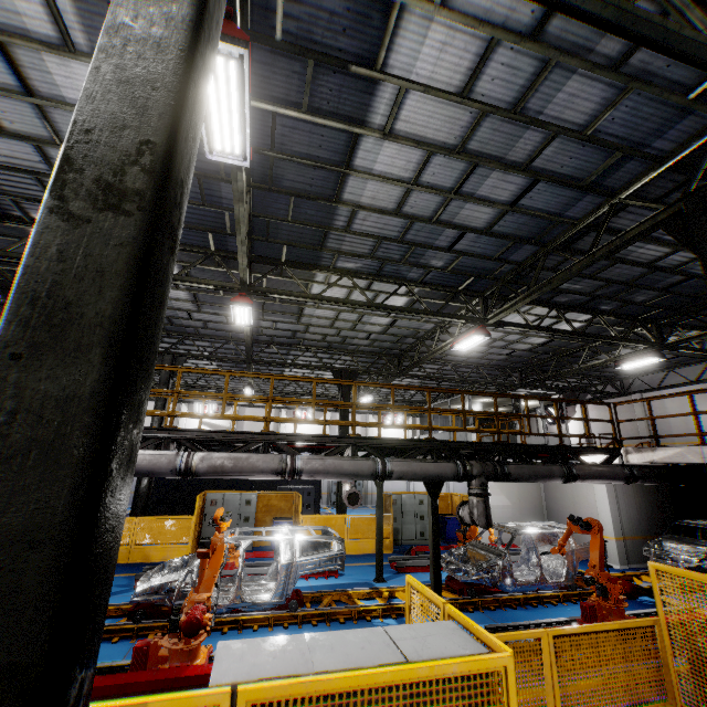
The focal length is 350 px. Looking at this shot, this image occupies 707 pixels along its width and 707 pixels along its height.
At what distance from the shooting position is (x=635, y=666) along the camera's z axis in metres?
4.95

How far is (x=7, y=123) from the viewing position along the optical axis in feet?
20.5

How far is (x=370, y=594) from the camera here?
383 inches

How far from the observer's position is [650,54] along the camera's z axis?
16.3ft

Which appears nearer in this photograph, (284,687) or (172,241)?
(172,241)

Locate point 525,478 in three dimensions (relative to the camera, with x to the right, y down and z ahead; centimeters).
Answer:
(420, 306, 864)

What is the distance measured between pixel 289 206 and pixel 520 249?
6.14m

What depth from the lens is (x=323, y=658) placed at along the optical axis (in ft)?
8.55

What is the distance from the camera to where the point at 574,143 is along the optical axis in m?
6.36

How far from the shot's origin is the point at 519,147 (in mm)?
6477

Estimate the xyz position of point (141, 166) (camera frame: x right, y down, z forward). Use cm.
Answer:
(-96, -85, 160)

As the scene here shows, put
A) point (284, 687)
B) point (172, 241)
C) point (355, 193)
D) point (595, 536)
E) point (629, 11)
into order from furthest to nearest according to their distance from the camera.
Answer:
point (595, 536) → point (355, 193) → point (629, 11) → point (284, 687) → point (172, 241)

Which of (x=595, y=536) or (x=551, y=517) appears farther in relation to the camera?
(x=551, y=517)

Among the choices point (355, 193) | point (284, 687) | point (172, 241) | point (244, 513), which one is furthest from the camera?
point (244, 513)

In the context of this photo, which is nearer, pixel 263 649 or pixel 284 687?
pixel 284 687

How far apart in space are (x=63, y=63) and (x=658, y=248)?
13096 millimetres

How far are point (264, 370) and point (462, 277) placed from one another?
1548 cm

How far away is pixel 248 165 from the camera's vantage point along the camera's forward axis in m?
5.09

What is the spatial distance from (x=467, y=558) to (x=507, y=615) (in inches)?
80.0

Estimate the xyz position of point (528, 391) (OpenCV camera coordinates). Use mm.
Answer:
(13381, 2913, 27016)

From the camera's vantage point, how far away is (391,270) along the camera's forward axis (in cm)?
1069

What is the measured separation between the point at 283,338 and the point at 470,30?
13590mm

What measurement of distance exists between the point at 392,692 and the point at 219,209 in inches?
344
